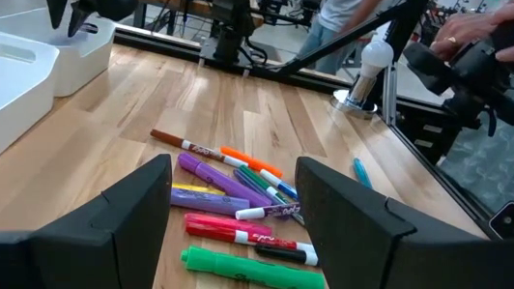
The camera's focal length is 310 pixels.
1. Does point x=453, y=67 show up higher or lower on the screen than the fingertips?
Higher.
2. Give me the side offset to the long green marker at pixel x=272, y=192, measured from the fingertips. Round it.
Right: 6 cm.
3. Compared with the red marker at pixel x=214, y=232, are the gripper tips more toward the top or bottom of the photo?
Top.
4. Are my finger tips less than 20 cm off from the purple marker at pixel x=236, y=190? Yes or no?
No.
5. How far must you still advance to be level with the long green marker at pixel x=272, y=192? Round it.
21 cm.
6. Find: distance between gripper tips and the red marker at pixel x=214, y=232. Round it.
20 cm.
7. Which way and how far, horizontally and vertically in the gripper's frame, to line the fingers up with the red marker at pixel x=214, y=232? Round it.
Left: 1 cm, down: 14 cm.
